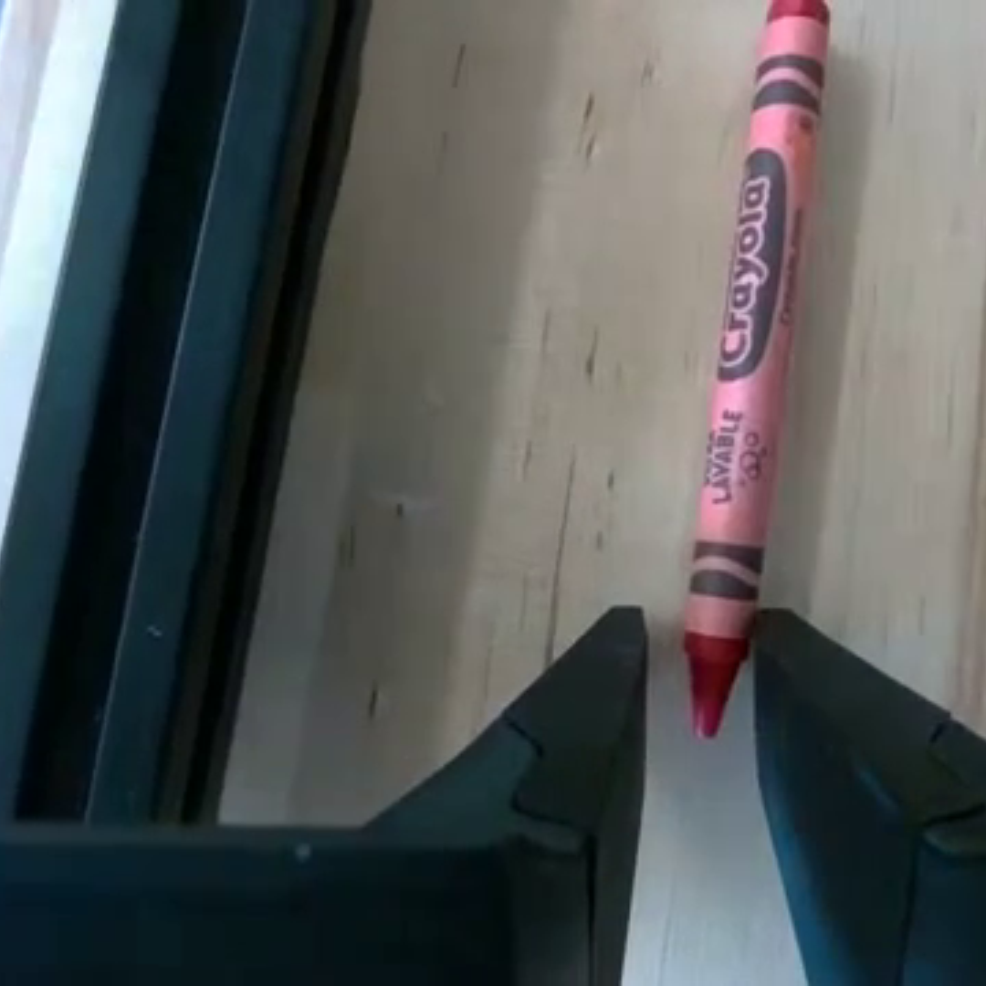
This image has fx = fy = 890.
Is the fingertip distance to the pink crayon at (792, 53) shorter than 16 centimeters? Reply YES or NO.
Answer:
YES
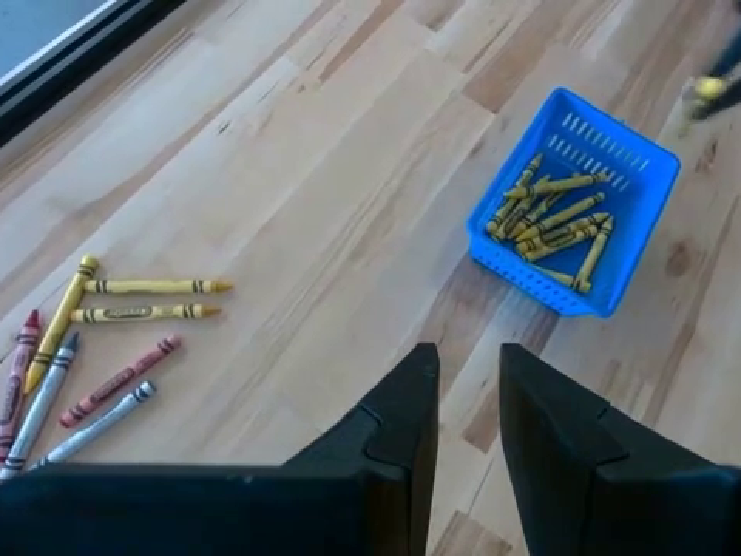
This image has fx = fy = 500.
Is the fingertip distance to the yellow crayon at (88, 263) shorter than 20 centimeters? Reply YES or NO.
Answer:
NO
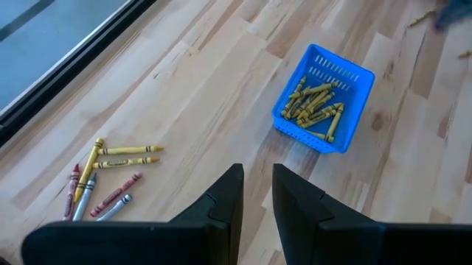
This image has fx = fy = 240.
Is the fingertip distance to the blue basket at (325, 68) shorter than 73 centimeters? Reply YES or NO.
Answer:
YES
